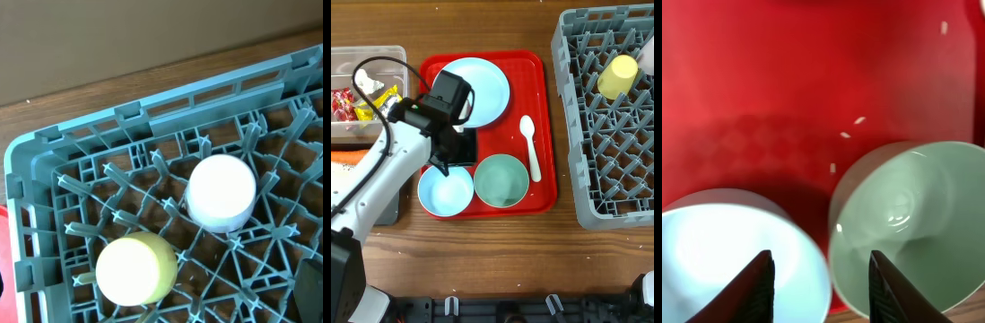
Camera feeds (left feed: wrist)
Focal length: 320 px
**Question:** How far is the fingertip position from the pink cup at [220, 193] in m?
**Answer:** 0.191

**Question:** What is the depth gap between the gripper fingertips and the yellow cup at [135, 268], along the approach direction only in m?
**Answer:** 0.135

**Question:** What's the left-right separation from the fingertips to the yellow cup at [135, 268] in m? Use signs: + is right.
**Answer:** -0.009

